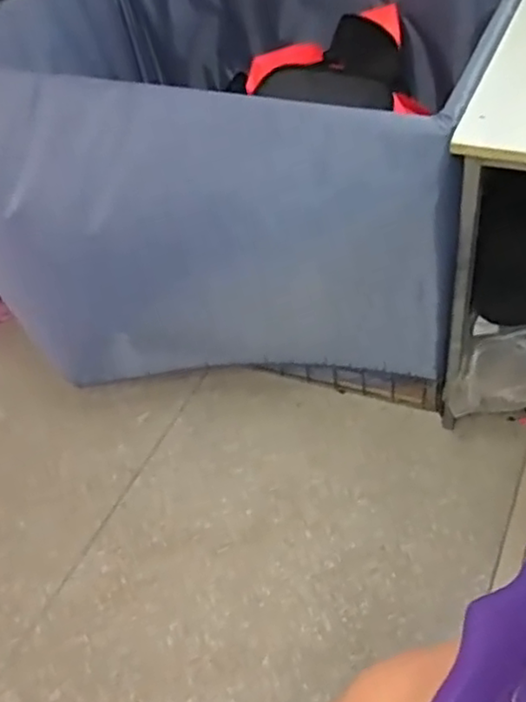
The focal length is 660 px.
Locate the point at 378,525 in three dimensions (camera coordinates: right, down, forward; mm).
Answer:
(257, 387, 1398)

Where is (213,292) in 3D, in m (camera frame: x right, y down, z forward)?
(-0.096, -0.116, 1.405)

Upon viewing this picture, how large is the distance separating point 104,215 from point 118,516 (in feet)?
2.153

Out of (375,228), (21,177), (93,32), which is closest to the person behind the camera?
(375,228)

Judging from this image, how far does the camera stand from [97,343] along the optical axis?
4.876 feet

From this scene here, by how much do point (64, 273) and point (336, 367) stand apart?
0.624m

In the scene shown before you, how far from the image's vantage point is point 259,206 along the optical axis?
1276mm

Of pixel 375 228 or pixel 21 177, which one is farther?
pixel 21 177

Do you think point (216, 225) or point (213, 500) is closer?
point (216, 225)

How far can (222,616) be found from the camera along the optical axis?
1293 millimetres

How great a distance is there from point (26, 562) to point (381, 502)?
2.525 ft

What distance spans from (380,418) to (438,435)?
0.486 ft

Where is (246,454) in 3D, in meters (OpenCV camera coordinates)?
(-0.032, 0.252, 1.556)

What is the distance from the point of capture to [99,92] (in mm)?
1250

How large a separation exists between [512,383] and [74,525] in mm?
1008

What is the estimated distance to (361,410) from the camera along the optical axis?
1576mm

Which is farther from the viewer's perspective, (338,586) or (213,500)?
(213,500)

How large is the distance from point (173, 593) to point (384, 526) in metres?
0.465

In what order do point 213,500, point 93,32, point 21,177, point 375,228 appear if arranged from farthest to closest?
1. point 93,32
2. point 213,500
3. point 21,177
4. point 375,228

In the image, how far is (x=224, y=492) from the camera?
151.3 centimetres

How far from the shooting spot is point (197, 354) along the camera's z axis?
1512 mm

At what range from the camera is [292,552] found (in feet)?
4.647

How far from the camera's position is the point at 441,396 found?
1.493m
